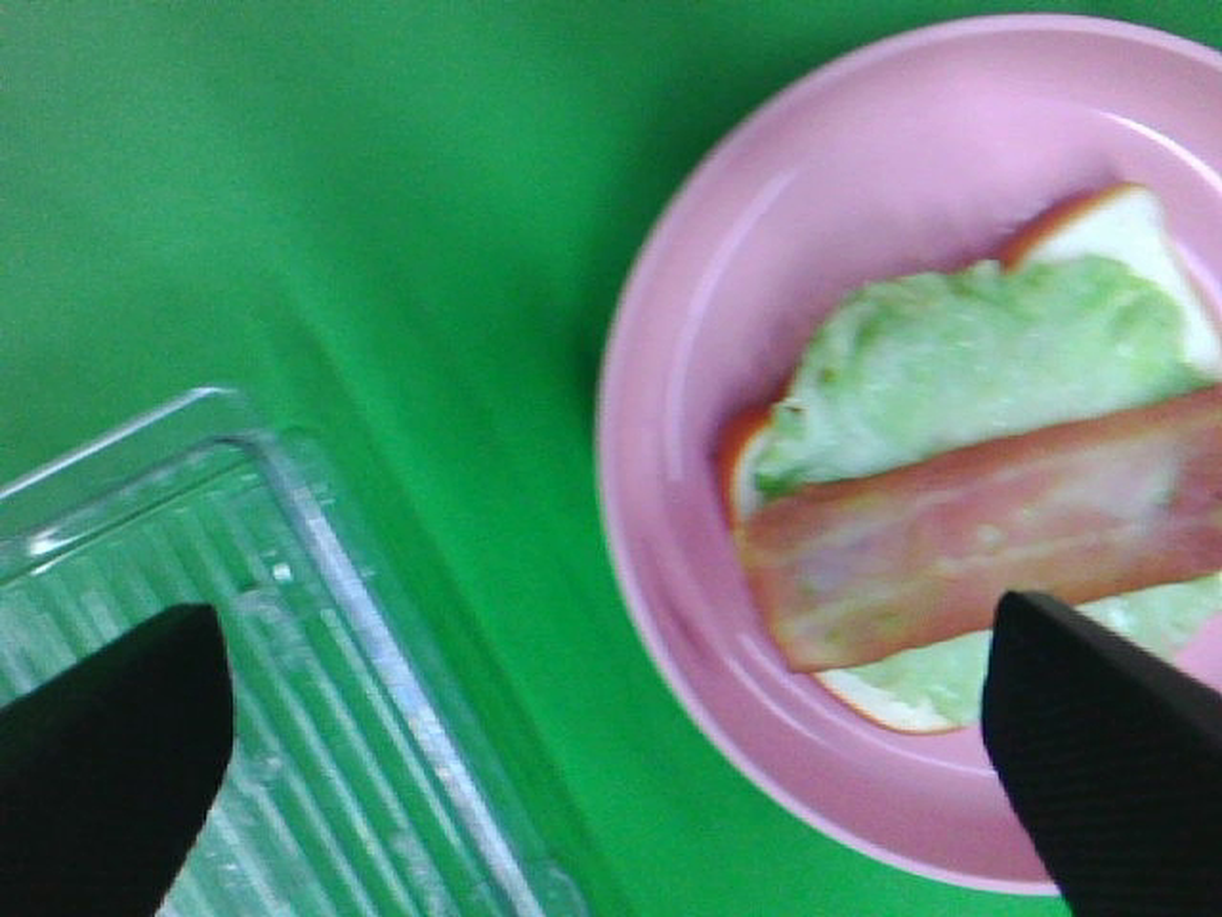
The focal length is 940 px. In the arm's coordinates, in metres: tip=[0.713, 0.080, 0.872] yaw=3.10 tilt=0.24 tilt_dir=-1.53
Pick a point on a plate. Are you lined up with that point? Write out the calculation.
Plate: at (919, 148)
Spot straight below the gripper: (607, 494)
Offset right in the image: about 0.076 m
Offset up in the image: about 0.085 m
Image right, in the arm's axes = (cos(yaw), sin(yaw)) = (cos(3.10), sin(3.10)) = (-0.999, 0.042)
Image up, in the arm's axes = (-sin(yaw), cos(yaw)) = (-0.042, -0.999)
Move = offset right * image right + offset up * image up = 0.076 * (-0.999, 0.042) + 0.085 * (-0.042, -0.999) = (-0.079, -0.082) m
Target = tip + move = (0.713, 0.080) + (-0.079, -0.082) = (0.634, -0.002) m
Distance to move = sqrt((-0.079)^2 + (-0.082)^2) = 0.114 m
Lined up (within 0.02 m)? 0.114 >= 0.02, so no
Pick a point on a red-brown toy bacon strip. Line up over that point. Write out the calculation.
Red-brown toy bacon strip: at (881, 564)
Spot straight below the gripper: (607, 494)
Offset right in the image: about 0.067 m
Offset up in the image: about -0.016 m
Image right, in the arm's axes = (cos(yaw), sin(yaw)) = (cos(3.10), sin(3.10)) = (-0.999, 0.042)
Image up, in the arm's axes = (-sin(yaw), cos(yaw)) = (-0.042, -0.999)
Move = offset right * image right + offset up * image up = 0.067 * (-0.999, 0.042) + (-0.016) * (-0.042, -0.999) = (-0.066, 0.019) m
Target = tip + move = (0.713, 0.080) + (-0.066, 0.019) = (0.647, 0.099) m
Distance to move = sqrt((-0.066)^2 + 0.019^2) = 0.069 m
Lined up before the move (within 0.02 m)? 0.069 >= 0.02, so no
